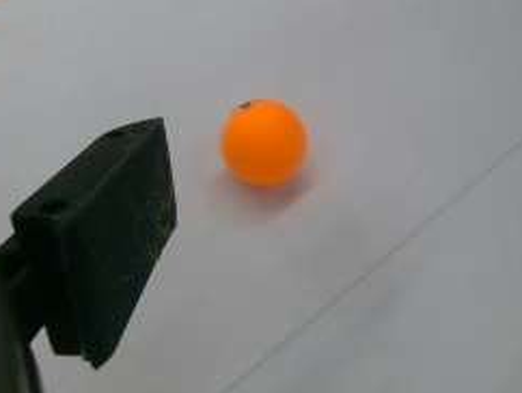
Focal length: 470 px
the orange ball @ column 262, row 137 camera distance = 20.3 cm
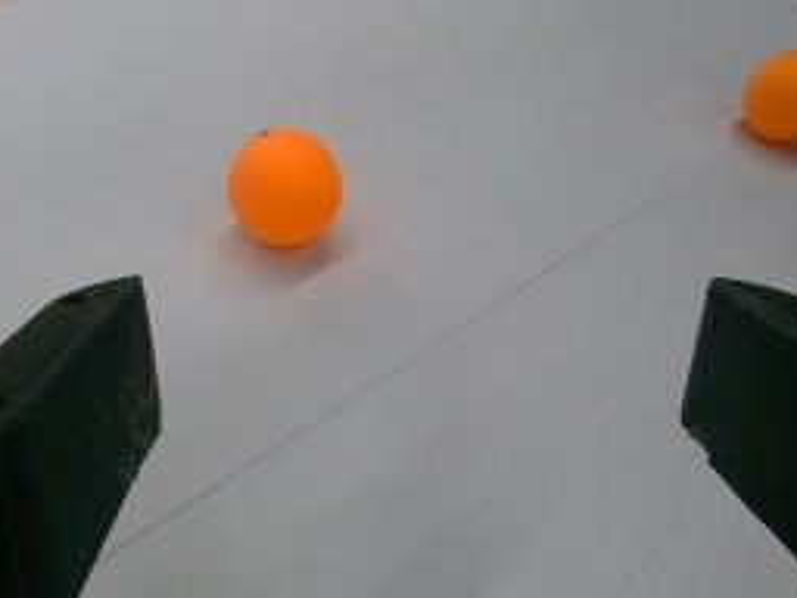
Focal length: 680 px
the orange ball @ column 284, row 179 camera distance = 22.2 cm
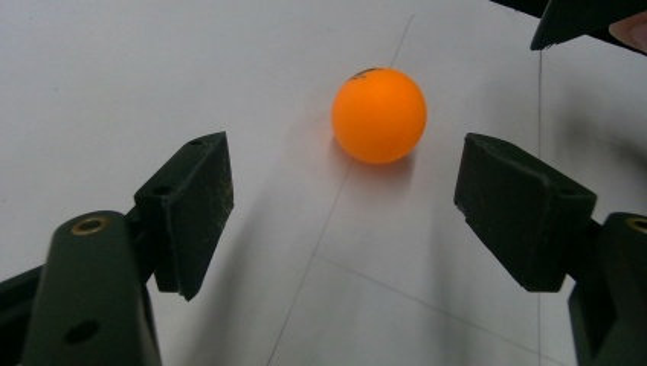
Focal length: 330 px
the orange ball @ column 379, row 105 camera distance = 12.6 cm
